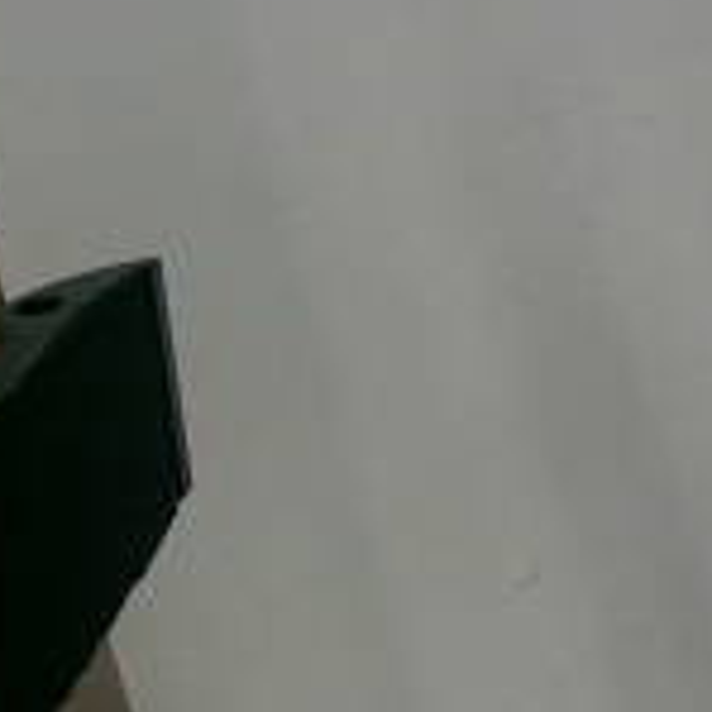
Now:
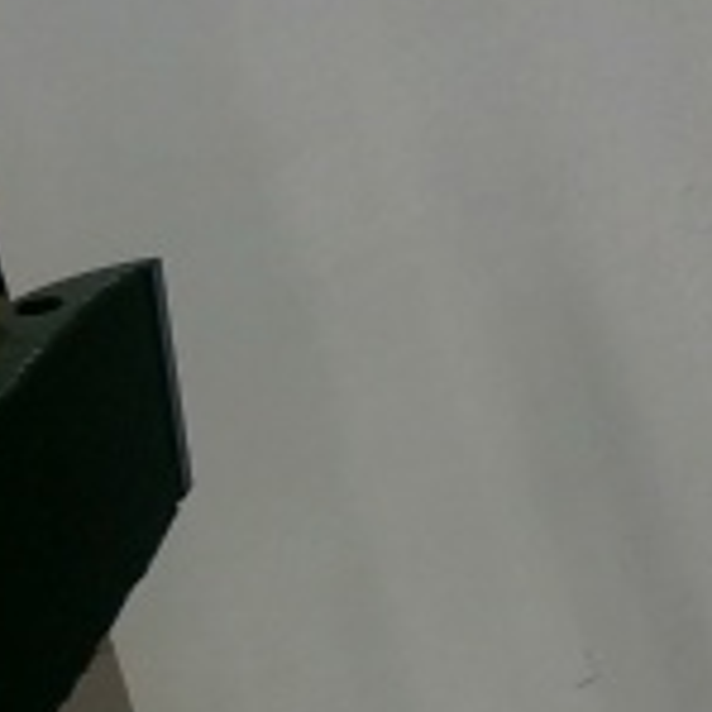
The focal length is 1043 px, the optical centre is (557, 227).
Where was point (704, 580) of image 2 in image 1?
[644, 488]
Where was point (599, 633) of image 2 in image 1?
[543, 537]
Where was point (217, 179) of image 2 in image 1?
[181, 104]
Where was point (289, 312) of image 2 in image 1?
[250, 233]
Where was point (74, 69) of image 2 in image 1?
out of view
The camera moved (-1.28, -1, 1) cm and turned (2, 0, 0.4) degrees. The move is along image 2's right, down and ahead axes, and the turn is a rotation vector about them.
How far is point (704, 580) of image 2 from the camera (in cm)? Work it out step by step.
In image 1: (644, 488)
Lens distortion: small
With the camera's turn undone = (644, 488) rotated by (-2, 0, -0.4) degrees = (647, 526)
Disparity in x = 647 - 704 = -57 px
Pixels from centre = 647 - 557 = 90 px
Depth = (focal length * move right - pixels from centre * move ahead) / disparity = (1043 * (-1.28) - 90 * 1) / (-57) = (-1335.04 - 90) / (-57) = -1425.04 / (-57) = 25.0 cm
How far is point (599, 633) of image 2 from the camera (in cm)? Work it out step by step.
In image 1: (543, 537)
Lens distortion: small
With the camera's turn undone = (543, 537) rotated by (-2, 0, -0.4) degrees = (545, 577)
Disparity in y = 577 - 633 = -56 px
Pixels from centre = 577 - 227 = 350 px
Depth = (focal length * move down - pixels from centre * move ahead) / disparity = (1043 * (-1) - 350 * 1) / (-56) = (-1043 - 350) / (-56) = -1393 / (-56) = 24.9 cm
